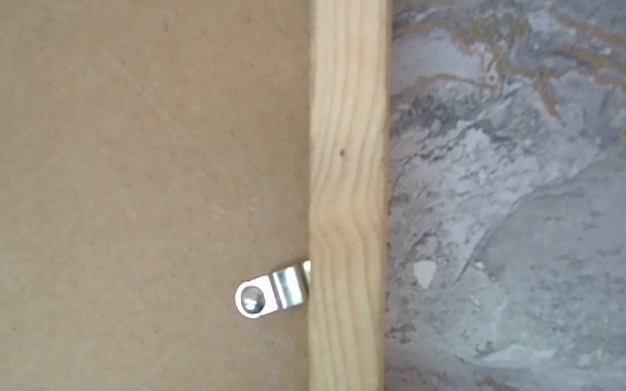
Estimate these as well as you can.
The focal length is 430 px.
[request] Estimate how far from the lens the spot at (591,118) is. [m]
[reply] 0.090
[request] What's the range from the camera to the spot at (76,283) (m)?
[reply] 0.104
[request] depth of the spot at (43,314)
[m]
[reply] 0.106
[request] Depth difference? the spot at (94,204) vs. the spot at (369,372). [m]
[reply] 0.027
